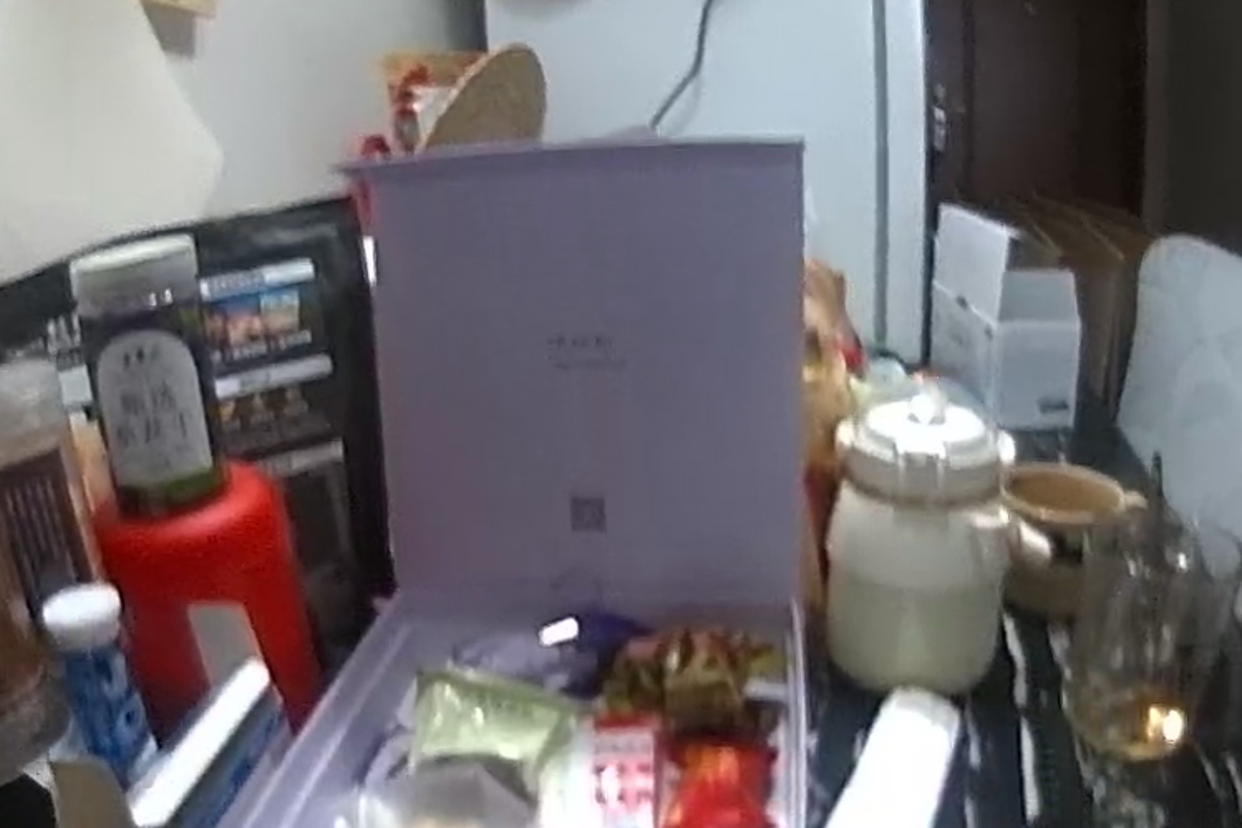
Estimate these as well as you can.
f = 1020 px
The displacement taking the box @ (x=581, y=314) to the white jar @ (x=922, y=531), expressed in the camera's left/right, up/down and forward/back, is 16.9 centimeters right, 11.0 centimeters down and 1.4 centimeters back.
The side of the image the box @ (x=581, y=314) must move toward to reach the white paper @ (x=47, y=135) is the left.
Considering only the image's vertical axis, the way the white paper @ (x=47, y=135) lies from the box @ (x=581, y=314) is up.
